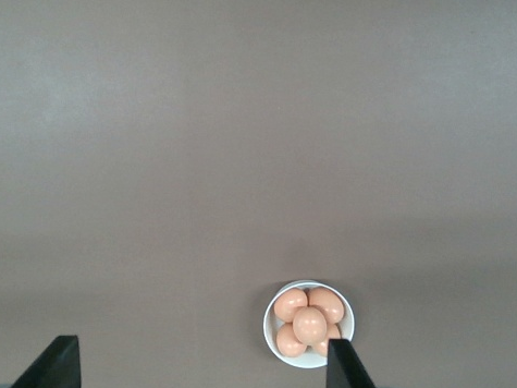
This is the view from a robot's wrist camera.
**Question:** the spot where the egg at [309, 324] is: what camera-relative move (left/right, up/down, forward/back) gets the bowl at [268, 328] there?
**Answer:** 4.7cm to the right; 1.9cm up; 4.4cm back

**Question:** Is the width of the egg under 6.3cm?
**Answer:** Yes

